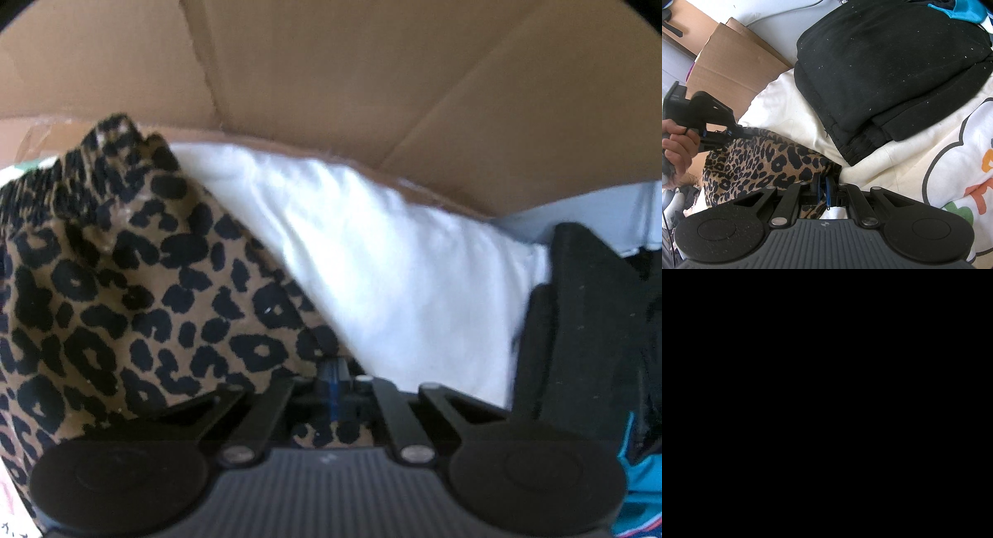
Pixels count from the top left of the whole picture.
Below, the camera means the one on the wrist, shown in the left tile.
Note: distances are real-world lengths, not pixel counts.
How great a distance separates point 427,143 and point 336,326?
0.103 metres

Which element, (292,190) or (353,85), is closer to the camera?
(353,85)

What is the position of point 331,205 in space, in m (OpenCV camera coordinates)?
(0.000, -0.041, 0.153)

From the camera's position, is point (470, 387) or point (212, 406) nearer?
point (212, 406)

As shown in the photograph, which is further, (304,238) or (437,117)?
(304,238)

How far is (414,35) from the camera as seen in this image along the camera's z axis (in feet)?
0.235

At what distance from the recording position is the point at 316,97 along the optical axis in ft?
0.414

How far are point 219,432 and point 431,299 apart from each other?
11.9 centimetres

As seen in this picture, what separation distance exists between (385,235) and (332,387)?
0.269 feet

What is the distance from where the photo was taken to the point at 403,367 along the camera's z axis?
0.151 meters

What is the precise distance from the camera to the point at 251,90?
0.129 meters

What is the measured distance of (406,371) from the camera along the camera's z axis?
0.151 metres

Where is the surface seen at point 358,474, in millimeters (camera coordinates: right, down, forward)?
(6, 37, 53)

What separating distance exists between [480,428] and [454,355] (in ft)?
0.311

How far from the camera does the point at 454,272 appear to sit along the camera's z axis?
6.16 inches

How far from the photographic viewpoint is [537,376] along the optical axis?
15.7 cm

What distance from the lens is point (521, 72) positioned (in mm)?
67
